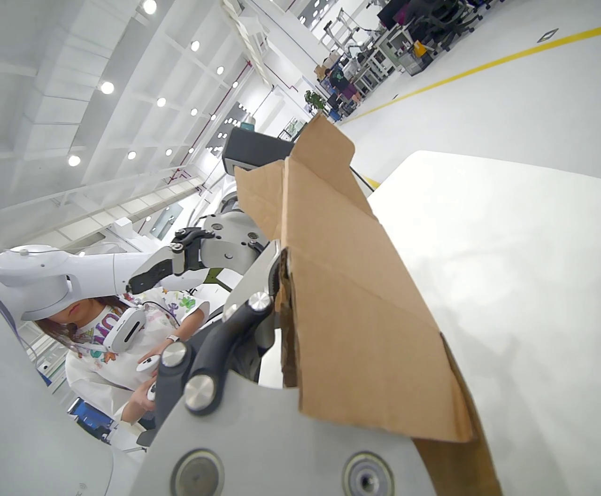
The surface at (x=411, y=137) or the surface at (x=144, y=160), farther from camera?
The surface at (x=144, y=160).

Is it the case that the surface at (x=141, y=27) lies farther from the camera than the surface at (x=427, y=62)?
Yep.

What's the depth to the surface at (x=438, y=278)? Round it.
Close to 28 centimeters.

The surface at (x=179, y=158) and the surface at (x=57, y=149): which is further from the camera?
The surface at (x=179, y=158) is the more distant one.

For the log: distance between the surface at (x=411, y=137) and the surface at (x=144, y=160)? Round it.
Close to 577 centimeters.

